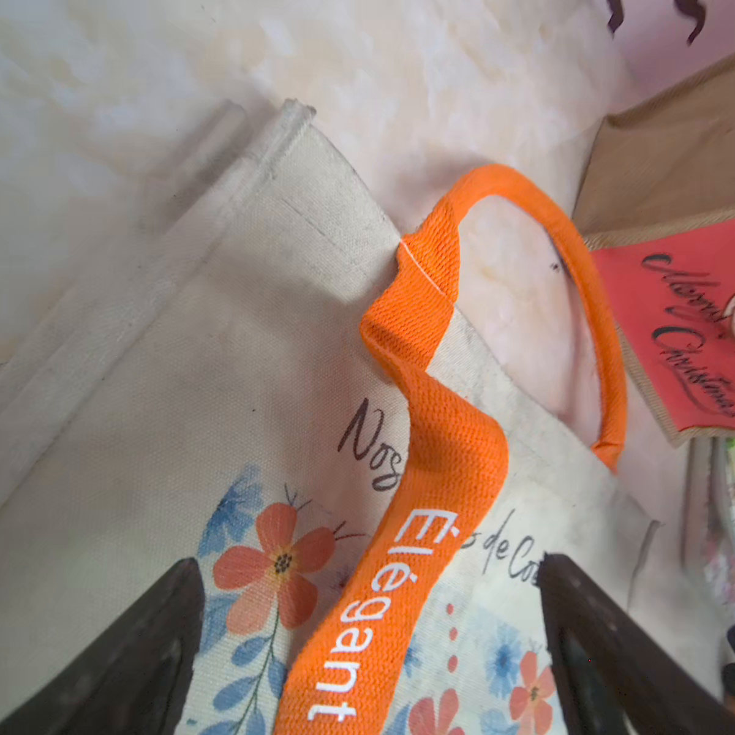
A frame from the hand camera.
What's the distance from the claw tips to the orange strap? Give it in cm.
The fingertips are 6.4 cm from the orange strap.
